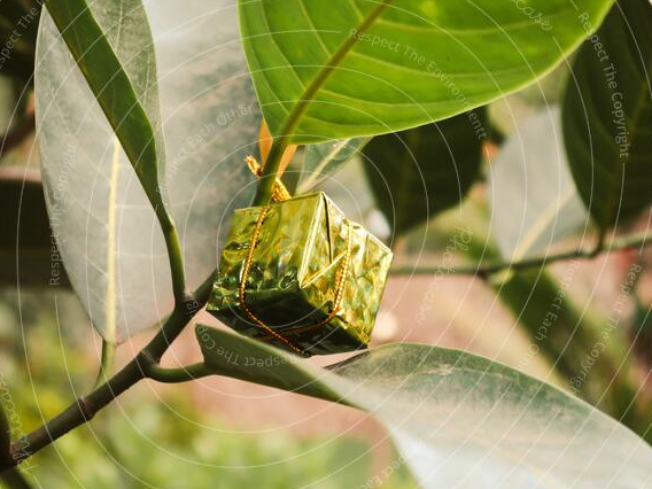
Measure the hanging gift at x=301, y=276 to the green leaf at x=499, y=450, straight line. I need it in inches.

2.3 inches

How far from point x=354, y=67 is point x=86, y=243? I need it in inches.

3.4 inches

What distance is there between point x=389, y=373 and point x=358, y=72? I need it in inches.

2.6 inches

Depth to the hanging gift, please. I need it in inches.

10.9 inches

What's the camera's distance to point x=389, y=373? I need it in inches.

10.7 inches

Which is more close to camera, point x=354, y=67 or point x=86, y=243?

Point x=354, y=67

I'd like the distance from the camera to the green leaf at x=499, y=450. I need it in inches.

10.5 inches

